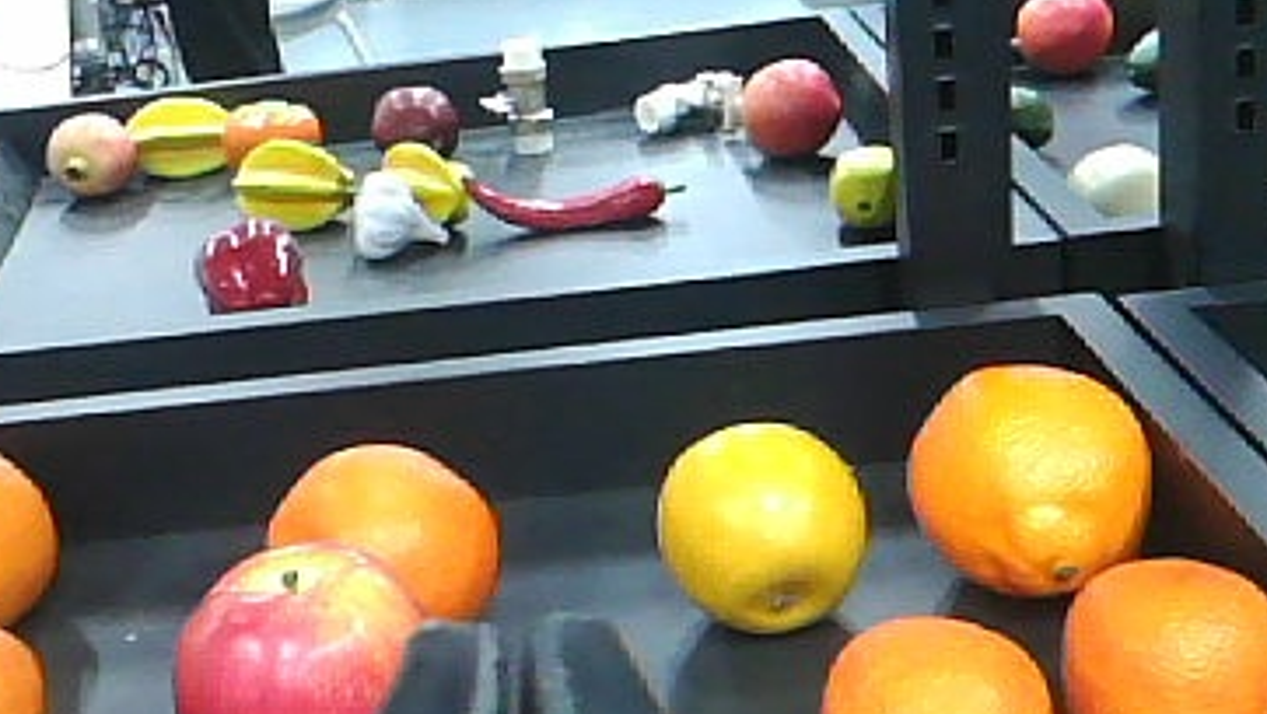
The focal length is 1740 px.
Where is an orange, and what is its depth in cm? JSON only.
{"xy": [386, 523], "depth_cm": 68.4}
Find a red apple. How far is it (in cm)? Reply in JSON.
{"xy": [302, 673], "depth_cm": 58.4}
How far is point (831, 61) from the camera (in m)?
1.519
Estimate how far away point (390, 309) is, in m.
0.948
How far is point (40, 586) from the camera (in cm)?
79.5
